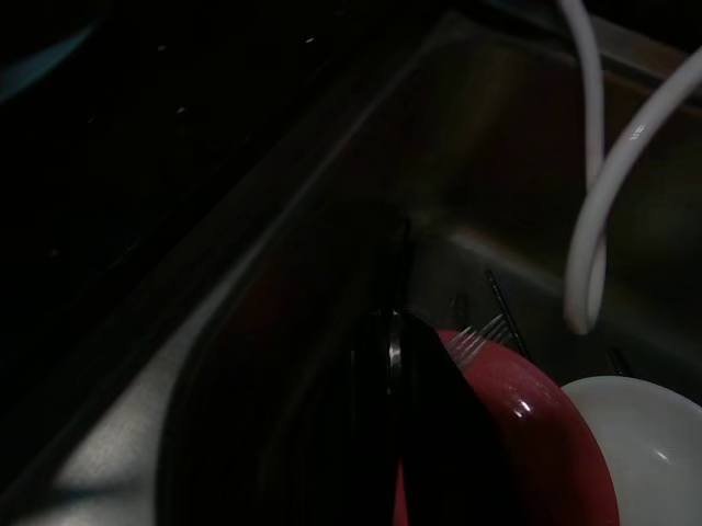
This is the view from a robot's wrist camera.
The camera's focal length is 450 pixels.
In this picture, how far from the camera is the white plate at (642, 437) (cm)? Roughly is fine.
29 cm
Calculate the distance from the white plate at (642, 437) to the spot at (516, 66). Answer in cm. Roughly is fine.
26 cm
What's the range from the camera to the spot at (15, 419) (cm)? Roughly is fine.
10 cm
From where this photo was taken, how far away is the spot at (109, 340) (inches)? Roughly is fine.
5 in
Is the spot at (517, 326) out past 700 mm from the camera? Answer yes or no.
no
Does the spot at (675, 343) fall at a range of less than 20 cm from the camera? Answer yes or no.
no
